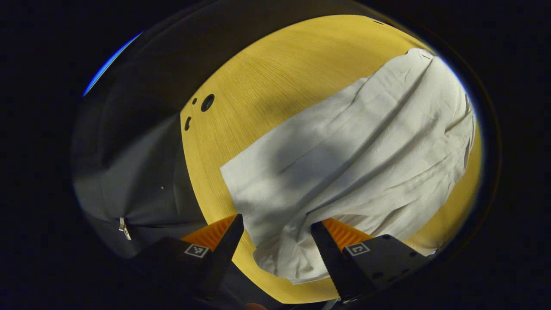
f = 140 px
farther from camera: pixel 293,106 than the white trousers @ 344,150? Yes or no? Yes.
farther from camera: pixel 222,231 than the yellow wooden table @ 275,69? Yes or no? No.
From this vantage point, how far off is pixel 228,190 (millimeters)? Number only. 205
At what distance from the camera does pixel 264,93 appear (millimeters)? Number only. 204
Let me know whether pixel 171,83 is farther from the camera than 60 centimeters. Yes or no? No.
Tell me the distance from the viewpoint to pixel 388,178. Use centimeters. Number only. 9.5
